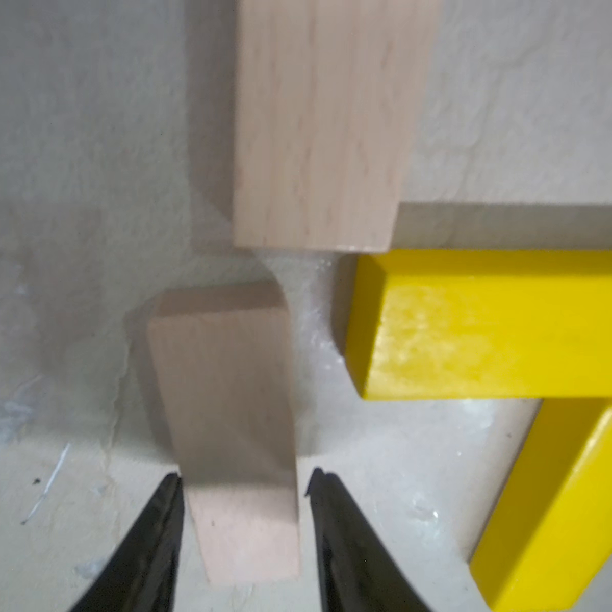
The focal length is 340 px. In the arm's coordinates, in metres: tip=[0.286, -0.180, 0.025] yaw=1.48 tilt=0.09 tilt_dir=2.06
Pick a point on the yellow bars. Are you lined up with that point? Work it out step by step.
Yellow bars: pixel (549, 328)
Where the gripper would land: (258, 492)
Gap right in the image: about 0.060 m
Gap up in the image: about 0.050 m
Image right, in the arm's axes = (cos(yaw), sin(yaw)) = (cos(1.48), sin(1.48)) = (0.091, 0.996)
Image up, in the arm's axes = (-sin(yaw), cos(yaw)) = (-0.996, 0.091)
Move = gap right * image right + gap up * image up = 0.060 * (0.091, 0.996) + 0.050 * (-0.996, 0.091) = (-0.044, 0.064) m
New position = tip + move = (0.286, -0.180) + (-0.044, 0.064) = (0.242, -0.116) m
Distance to move = sqrt((-0.044)^2 + 0.064^2) = 0.078 m
Lined up (within 0.02 m)? 0.078 >= 0.02, so no
